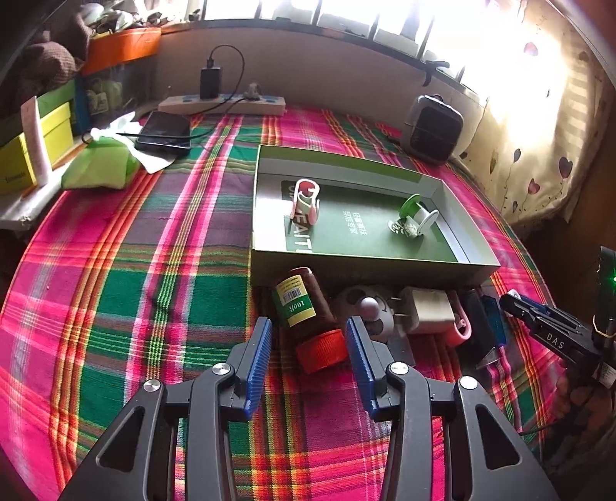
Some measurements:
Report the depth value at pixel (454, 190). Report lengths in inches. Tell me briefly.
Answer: The distance from the camera to pixel (454, 190) is 14.4 inches.
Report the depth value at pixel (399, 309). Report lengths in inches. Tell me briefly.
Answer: The distance from the camera to pixel (399, 309) is 6.1 inches.
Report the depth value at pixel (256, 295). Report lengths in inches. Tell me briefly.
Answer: The distance from the camera to pixel (256, 295) is 6.1 inches.
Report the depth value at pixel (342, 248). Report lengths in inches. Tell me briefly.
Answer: The distance from the camera to pixel (342, 248) is 7.8 inches.
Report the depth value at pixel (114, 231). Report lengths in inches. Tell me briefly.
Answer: The distance from the camera to pixel (114, 231) is 6.2 inches.
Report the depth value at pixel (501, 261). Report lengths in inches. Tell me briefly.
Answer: The distance from the camera to pixel (501, 261) is 10.2 inches.
